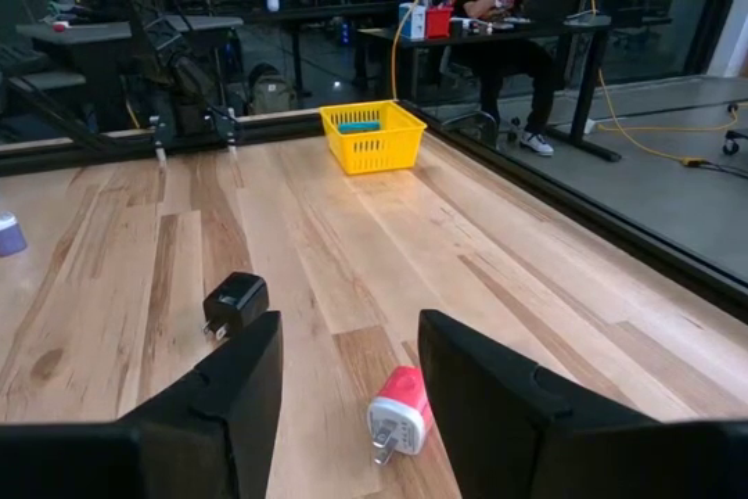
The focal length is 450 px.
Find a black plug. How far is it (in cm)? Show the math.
Location: (234, 304)
Opposite edges: (204, 332), (263, 279)
Size in pixels = √((263 - 204)² + (332 - 279)²) = 79 px
True size ≈ 5.7 cm
Depth = focal length × true size / size in pixels = 450 × 5.7 / 79 = 32.5 cm
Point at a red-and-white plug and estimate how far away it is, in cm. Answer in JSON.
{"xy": [398, 415], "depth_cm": 22.1}
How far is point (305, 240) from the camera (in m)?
0.452
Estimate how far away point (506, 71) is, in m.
3.153
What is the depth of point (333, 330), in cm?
32.9
